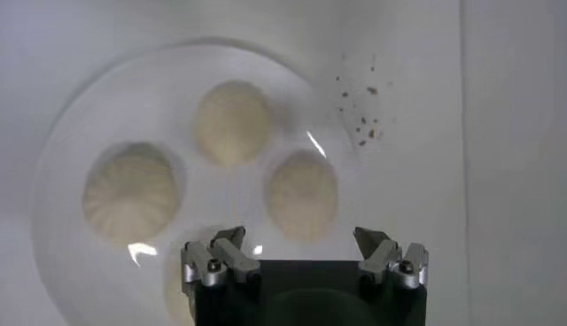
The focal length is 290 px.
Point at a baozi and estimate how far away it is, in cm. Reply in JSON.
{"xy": [303, 194], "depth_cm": 33.5}
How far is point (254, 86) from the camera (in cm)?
31.5
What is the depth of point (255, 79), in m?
0.313
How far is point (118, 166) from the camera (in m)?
0.252
